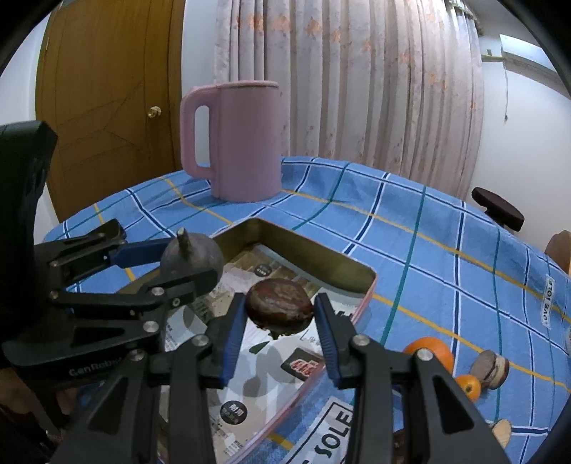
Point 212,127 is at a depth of 13 in.
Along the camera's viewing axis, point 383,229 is 12 in out.
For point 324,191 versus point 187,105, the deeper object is point 324,191.
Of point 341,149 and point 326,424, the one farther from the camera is point 341,149.
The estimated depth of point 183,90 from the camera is 29 in.
